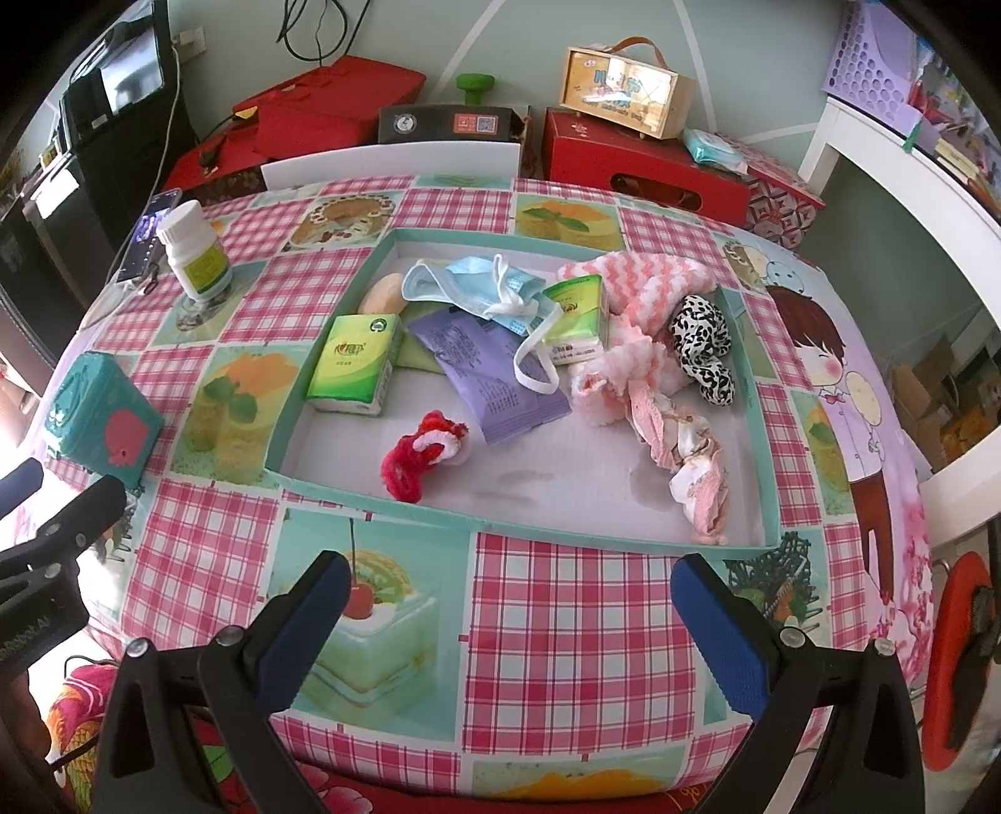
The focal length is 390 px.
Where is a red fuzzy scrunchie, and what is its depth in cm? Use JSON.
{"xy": [423, 454], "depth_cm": 18.7}
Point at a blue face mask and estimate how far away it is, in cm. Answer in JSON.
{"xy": [482, 288], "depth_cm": 22.6}
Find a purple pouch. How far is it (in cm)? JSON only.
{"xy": [495, 376], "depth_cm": 22.3}
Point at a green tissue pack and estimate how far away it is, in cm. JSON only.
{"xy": [354, 364], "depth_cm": 21.3}
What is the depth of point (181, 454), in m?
0.210
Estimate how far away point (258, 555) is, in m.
0.185
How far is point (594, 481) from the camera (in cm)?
21.6
